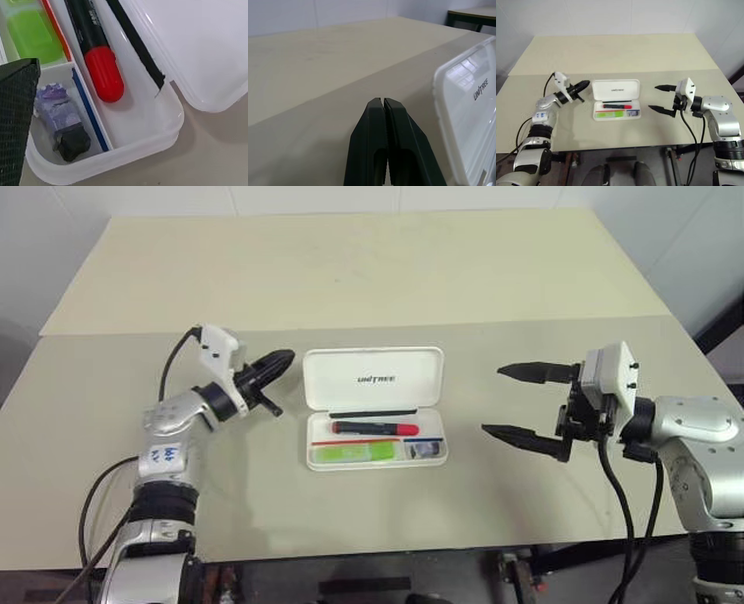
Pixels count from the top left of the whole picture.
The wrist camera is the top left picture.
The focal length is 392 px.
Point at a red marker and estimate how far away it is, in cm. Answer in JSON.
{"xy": [90, 33], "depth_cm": 26.1}
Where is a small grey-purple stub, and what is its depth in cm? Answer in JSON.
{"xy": [59, 124], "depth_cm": 21.4}
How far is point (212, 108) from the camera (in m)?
0.235
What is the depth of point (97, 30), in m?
0.265
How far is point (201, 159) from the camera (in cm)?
23.1
